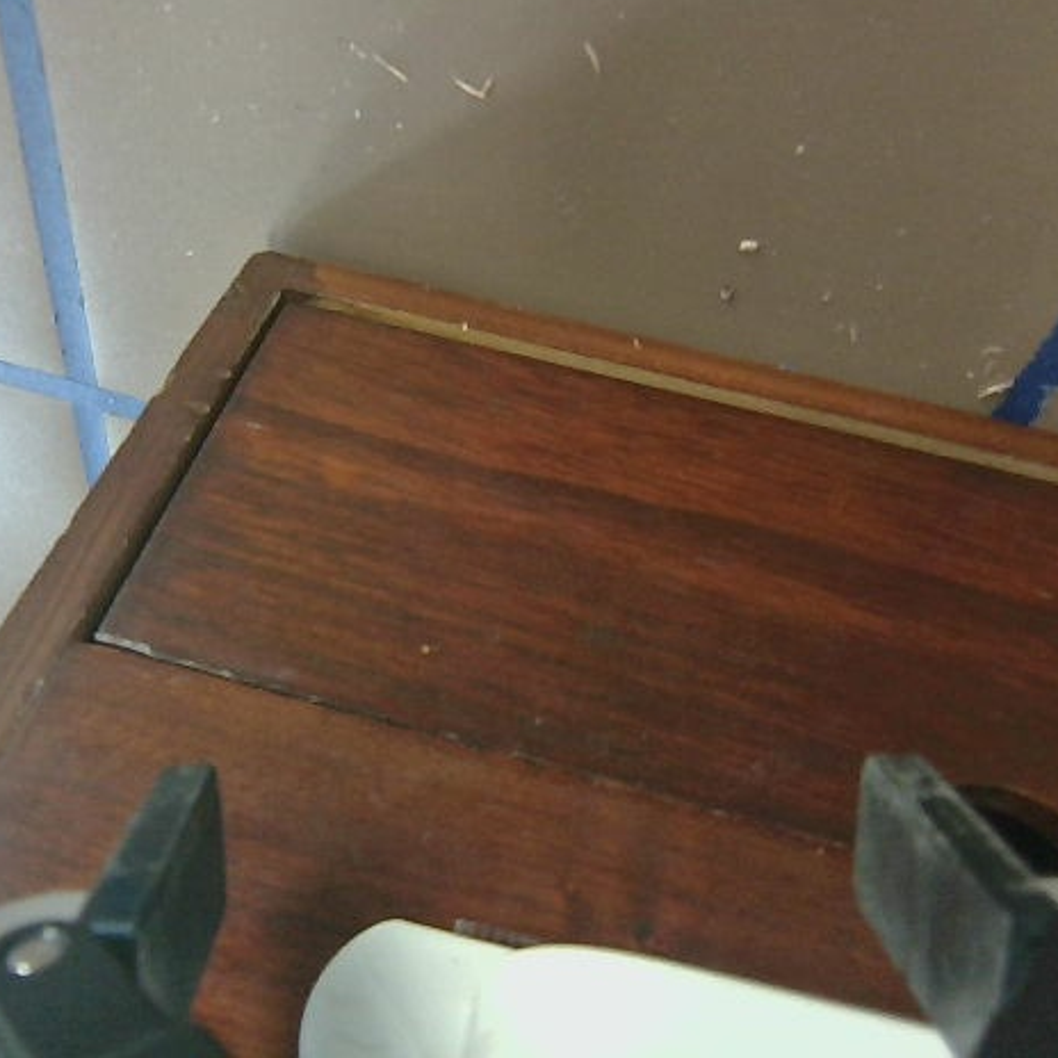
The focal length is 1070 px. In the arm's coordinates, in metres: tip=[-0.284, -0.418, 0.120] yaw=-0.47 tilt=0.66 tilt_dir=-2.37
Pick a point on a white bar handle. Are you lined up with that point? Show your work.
White bar handle: at (479, 1004)
Going straight down, the gripper lands at: (655, 280)
Gap right in the image ~ -0.002 m
Gap up in the image ~ -0.019 m
Image right, in the arm's axes = (cos(yaw), sin(yaw)) = (cos(-0.47), sin(-0.47)) = (0.892, -0.453)
Image up, in the arm's axes = (-sin(yaw), cos(yaw)) = (0.453, 0.892)
Move = gap right * image right + gap up * image up = -0.002 * (0.892, -0.453) + (-0.019) * (0.453, 0.892) = (-0.010, -0.016) m
Target = tip + move = (-0.284, -0.418) + (-0.010, -0.016) = (-0.294, -0.434) m
Length of the move = sqrt((-0.010)**2 + (-0.016)**2) = 0.019 m
Lined up (within 0.02 m)? 0.019 < 0.02, so yes
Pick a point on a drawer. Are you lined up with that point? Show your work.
Drawer: at (628, 600)
Going straight down, the gripper lands at: (655, 280)
Gap right in the image ~ 0.007 m, ignoring height (the point only appears left of the landing spot because of the viewpoint)
Gap up in the image ~ -0.019 m
Image right, in the arm's axes = (cos(yaw), sin(yaw)) = (cos(-0.47), sin(-0.47)) = (0.892, -0.453)
Image up, in the arm's axes = (-sin(yaw), cos(yaw)) = (0.453, 0.892)
Move = gap right * image right + gap up * image up = 0.007 * (0.892, -0.453) + (-0.019) * (0.453, 0.892) = (-0.002, -0.020) m
Target = tip + move = (-0.284, -0.418) + (-0.002, -0.020) = (-0.286, -0.438) m
Length of the move = sqrt((-0.002)**2 + (-0.020)**2) = 0.02010 m
Lined up (within 0.02 m)? 0.02010 >= 0.02, so no
